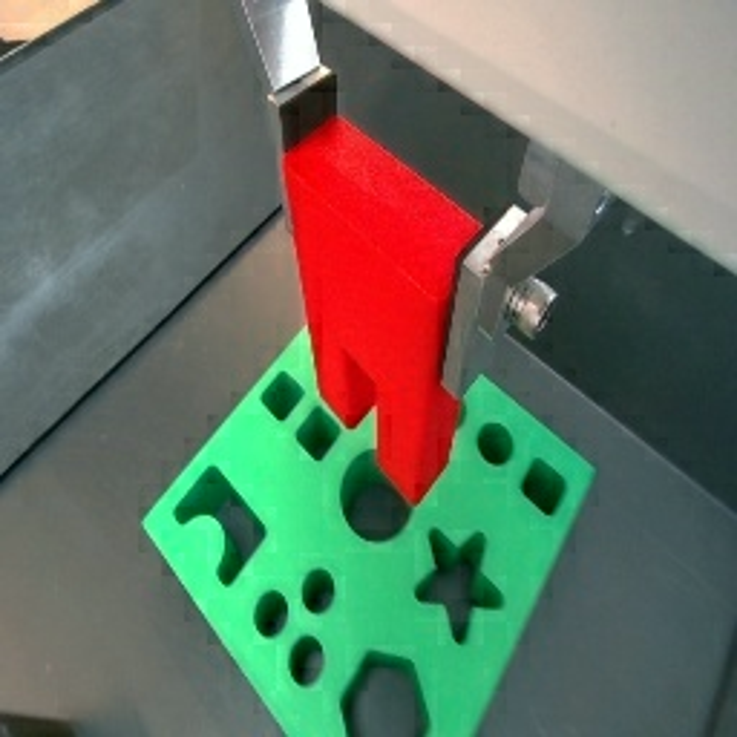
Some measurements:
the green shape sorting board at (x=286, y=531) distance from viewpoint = 308 mm.
